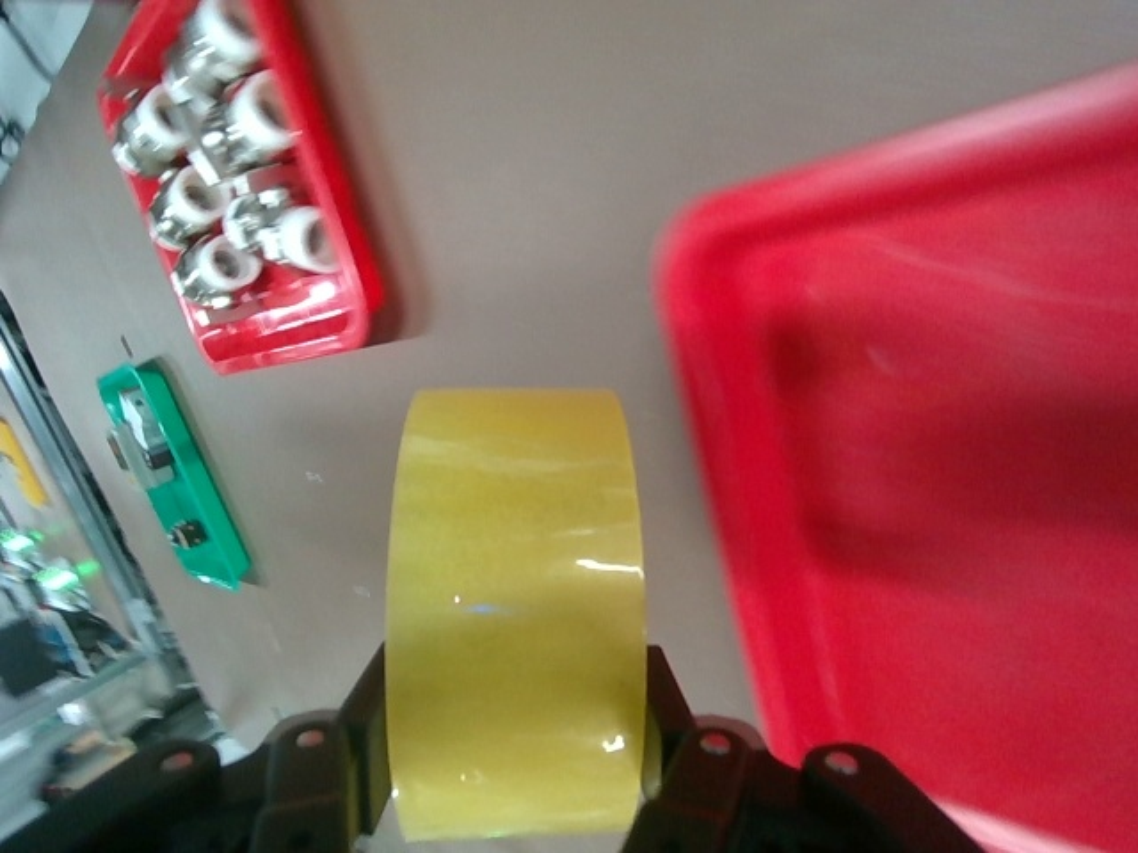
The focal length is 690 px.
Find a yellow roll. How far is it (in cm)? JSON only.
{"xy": [516, 578], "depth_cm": 12.5}
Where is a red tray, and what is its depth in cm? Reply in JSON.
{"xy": [902, 315], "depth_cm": 24.6}
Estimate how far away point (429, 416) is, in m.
0.150
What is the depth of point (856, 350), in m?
0.261
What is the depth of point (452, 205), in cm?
38.6
